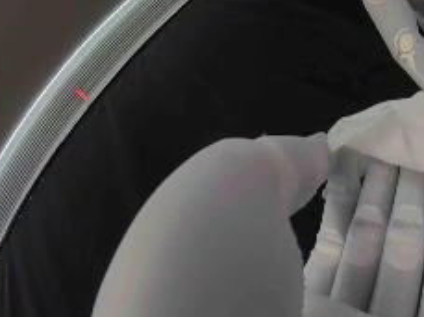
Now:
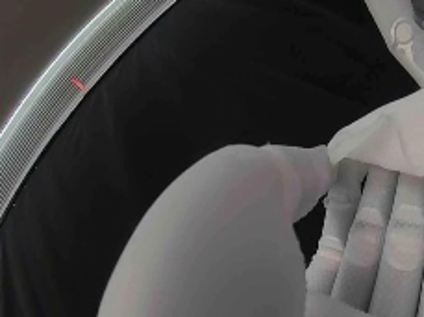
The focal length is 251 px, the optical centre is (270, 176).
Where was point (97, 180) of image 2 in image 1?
[102, 190]
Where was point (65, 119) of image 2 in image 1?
[70, 130]
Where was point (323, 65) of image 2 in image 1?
[325, 69]
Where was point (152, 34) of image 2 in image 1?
[155, 43]
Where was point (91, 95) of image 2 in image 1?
[95, 106]
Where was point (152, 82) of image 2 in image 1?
[156, 91]
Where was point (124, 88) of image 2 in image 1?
[128, 98]
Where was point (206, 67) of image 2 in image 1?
[209, 75]
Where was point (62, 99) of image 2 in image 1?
[66, 110]
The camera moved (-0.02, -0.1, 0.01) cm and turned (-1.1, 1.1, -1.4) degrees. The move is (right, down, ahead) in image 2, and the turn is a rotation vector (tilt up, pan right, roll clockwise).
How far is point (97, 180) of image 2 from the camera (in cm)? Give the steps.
Match in image 1: (102, 190)
Lens distortion: too large to triangulate
Depth ≈ 89.6 cm
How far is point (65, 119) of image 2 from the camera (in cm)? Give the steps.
Match in image 1: (70, 130)
Lens distortion: too large to triangulate
Depth ≈ 107.6 cm
